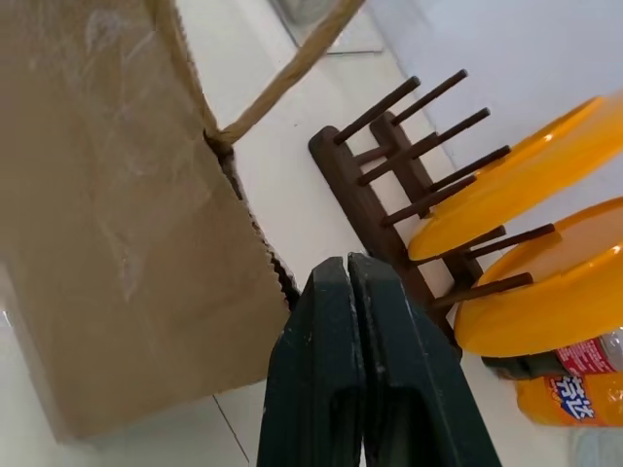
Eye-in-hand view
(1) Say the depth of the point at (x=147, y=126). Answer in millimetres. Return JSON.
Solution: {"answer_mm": 105}
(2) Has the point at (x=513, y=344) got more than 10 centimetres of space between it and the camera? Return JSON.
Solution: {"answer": true}
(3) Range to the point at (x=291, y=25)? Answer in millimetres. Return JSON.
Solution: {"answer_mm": 349}
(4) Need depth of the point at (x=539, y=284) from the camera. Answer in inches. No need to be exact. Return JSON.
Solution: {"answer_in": 9}
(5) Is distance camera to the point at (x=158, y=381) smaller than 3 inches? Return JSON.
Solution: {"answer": false}
